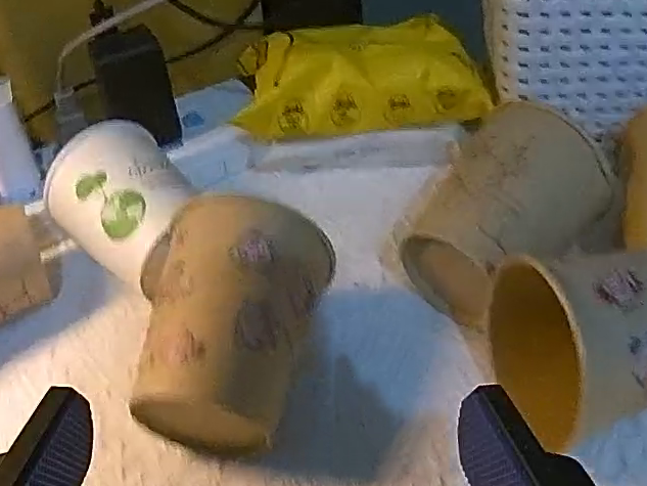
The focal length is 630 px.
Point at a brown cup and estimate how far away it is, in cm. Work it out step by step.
Pixel: (246, 269)
Edge pixels: (154, 303), (304, 342)
Apparent span = √((304 − 154)² + (342 − 303)²) = 155 px
Actual span ≈ 5.6 cm
Distance from the camera = focal length × actual span / apparent span = 630 × 5.6 / 155 = 22.8 cm
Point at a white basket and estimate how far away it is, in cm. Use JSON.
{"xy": [582, 47], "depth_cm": 27.9}
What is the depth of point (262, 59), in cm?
36.4
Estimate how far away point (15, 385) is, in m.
0.275
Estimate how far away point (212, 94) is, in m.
0.413
